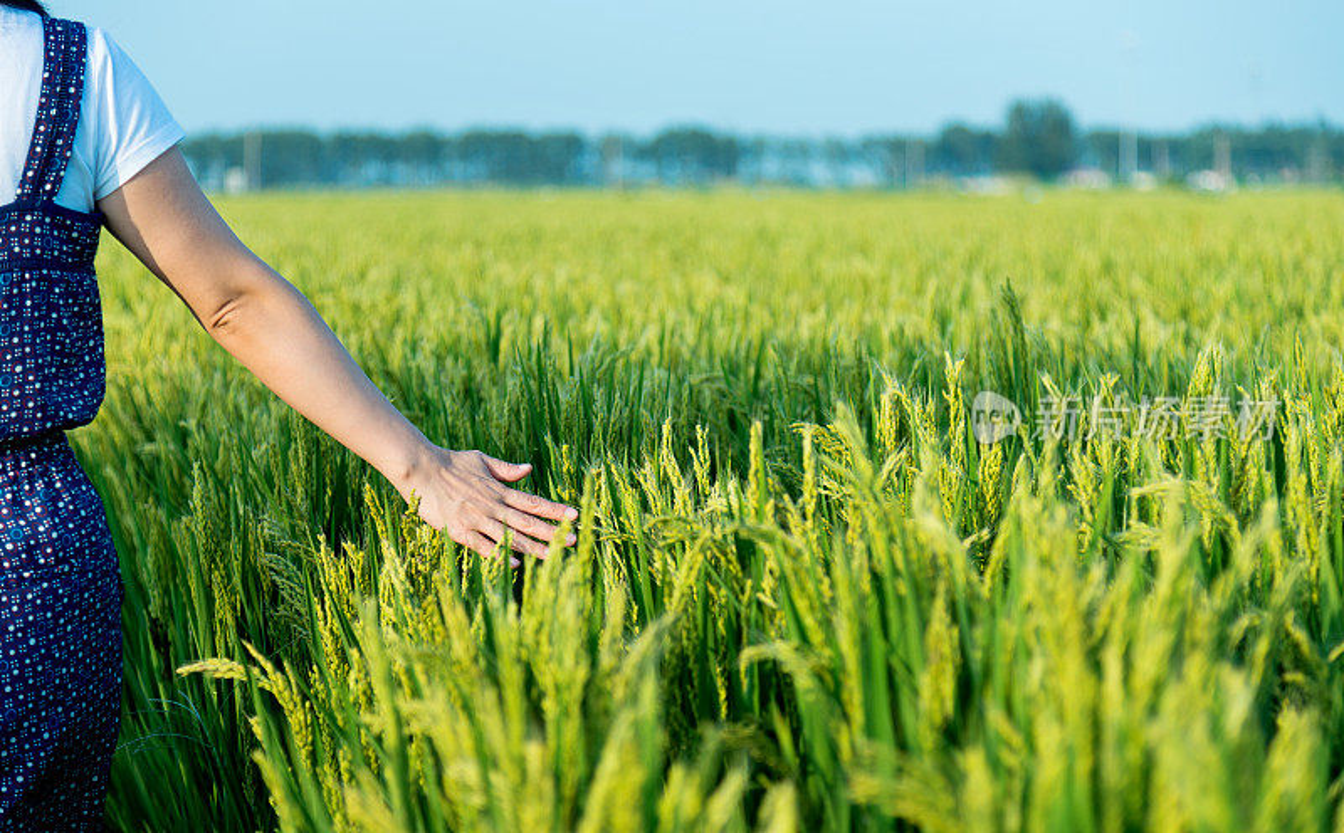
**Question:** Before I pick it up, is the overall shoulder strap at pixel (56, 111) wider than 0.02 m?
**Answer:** yep

